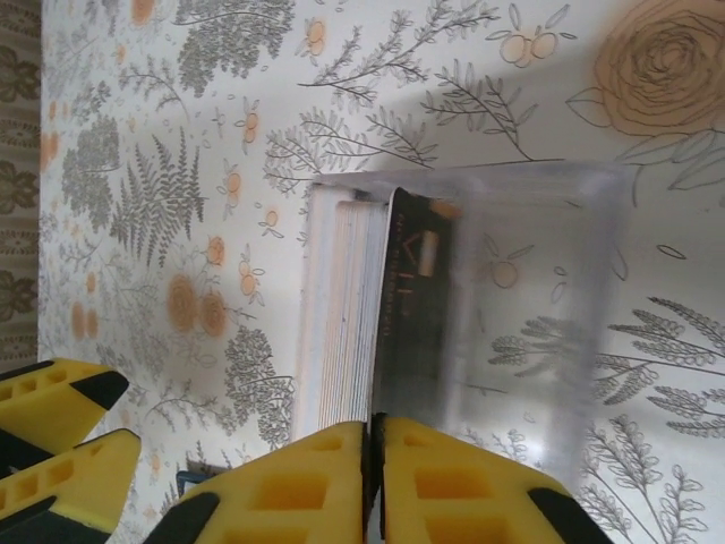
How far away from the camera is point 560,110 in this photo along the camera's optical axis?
0.463ft

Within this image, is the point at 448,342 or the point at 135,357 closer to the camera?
the point at 448,342

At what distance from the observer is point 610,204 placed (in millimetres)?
132

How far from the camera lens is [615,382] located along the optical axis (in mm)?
132

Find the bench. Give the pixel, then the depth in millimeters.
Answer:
[169, 136], 311 millimeters

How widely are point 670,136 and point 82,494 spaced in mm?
249

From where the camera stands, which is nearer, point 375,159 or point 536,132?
point 536,132

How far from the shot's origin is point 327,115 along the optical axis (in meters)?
0.21

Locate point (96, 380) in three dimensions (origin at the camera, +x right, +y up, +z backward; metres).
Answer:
(-0.142, -0.057, -0.232)

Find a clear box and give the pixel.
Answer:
(532,329)

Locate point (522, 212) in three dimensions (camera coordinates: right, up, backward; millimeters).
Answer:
(53, 20, -149)

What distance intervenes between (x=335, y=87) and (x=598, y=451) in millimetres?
179

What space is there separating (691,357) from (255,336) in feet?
0.65

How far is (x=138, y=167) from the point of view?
0.34m

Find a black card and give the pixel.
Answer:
[414,283]

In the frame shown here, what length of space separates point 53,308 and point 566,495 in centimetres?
57.6

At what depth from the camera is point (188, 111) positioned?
29.4cm

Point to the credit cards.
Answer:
(340, 306)

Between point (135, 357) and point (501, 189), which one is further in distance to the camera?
point (135, 357)

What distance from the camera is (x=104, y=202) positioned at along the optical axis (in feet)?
1.29

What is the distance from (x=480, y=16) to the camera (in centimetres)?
15.8
